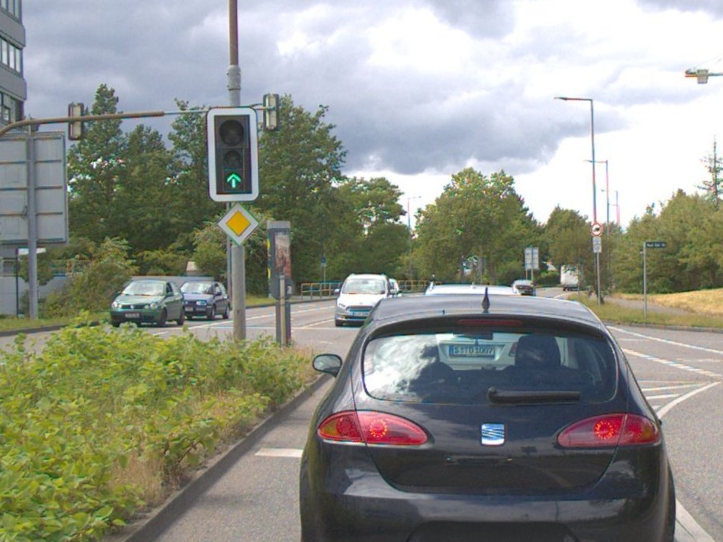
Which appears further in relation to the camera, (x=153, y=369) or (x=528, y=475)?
(x=153, y=369)

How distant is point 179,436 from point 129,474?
1315 mm

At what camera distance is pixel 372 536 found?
5195 millimetres

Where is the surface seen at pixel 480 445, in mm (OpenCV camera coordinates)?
(493, 690, 5217)

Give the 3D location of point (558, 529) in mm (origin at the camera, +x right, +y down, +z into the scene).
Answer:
(807, 1007, 5142)

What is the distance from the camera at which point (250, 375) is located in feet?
47.2

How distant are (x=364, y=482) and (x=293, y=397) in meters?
8.56

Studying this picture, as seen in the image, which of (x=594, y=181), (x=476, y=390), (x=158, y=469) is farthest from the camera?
(x=594, y=181)

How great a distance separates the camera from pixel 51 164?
40.9m

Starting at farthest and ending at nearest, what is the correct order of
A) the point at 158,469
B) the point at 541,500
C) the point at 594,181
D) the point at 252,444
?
the point at 594,181 → the point at 252,444 → the point at 158,469 → the point at 541,500

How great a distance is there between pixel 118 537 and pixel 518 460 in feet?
9.27

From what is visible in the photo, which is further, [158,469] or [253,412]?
[253,412]

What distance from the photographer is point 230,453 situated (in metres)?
10.5

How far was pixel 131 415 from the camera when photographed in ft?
34.2

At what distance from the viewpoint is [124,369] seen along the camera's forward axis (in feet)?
42.3

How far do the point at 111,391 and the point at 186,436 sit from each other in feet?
10.7

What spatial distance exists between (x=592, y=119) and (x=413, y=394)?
60.1 m

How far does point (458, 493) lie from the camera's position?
516cm

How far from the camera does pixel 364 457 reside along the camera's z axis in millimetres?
5291

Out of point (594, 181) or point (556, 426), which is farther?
point (594, 181)

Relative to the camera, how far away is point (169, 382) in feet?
41.0

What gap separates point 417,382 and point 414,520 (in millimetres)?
942

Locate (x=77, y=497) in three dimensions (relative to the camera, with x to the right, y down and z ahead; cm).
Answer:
(-154, 117, 699)
